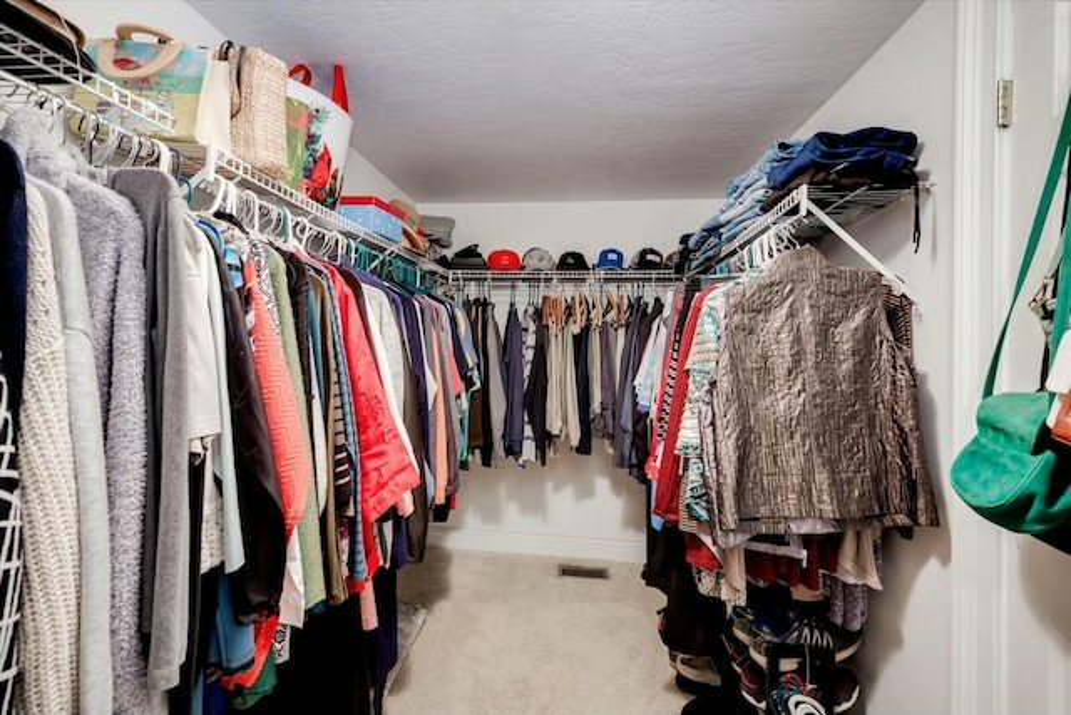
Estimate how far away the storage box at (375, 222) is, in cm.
166.0
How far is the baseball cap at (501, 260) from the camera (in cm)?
253.7
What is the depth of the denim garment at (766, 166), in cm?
141.8
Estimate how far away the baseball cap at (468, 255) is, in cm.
255.7
